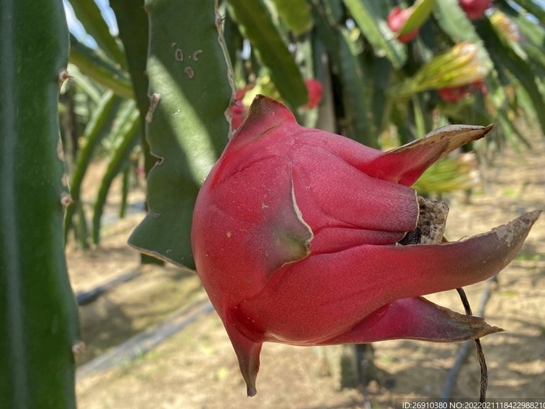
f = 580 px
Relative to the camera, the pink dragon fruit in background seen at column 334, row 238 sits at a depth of 9.6 in.
